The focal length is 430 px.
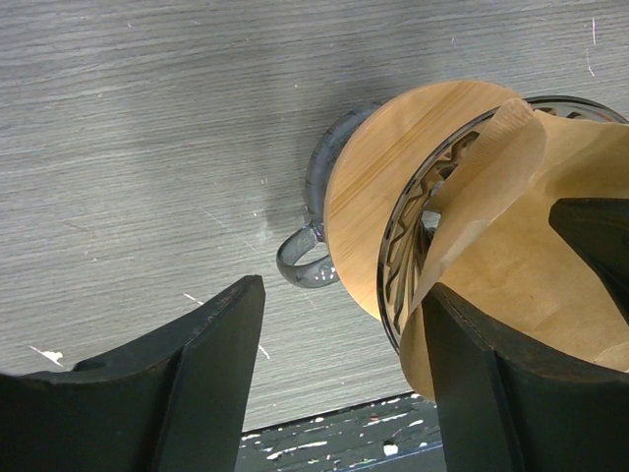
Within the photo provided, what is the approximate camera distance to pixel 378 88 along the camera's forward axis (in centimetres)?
27.2

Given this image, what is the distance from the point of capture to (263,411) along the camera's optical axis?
0.337m

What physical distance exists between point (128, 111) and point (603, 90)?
0.325 metres

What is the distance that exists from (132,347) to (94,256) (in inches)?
8.57

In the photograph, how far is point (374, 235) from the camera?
188 mm

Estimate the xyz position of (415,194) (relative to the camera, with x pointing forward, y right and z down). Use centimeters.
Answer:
(14.0, 3.4, -1.4)

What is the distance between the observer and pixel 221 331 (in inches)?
4.03

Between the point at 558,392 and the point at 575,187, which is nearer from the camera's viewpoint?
the point at 558,392

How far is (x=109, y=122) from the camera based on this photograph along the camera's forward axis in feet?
0.844

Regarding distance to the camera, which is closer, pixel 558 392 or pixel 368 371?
pixel 558 392

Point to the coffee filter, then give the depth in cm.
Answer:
[540,247], 15.5 cm

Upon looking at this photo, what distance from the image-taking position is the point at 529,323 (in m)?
0.159

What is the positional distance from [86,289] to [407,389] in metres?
0.254

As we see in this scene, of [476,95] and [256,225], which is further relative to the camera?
[256,225]

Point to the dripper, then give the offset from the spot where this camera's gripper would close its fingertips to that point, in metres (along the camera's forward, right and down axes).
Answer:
(372, 188), offset (0.033, 0.016, -0.039)

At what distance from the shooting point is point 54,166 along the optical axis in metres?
0.261

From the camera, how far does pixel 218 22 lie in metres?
0.248

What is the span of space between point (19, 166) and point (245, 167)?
0.128 metres

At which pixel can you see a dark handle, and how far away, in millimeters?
(304, 266), 224 millimeters

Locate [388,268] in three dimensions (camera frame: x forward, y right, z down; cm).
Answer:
(13.8, 2.5, 1.1)
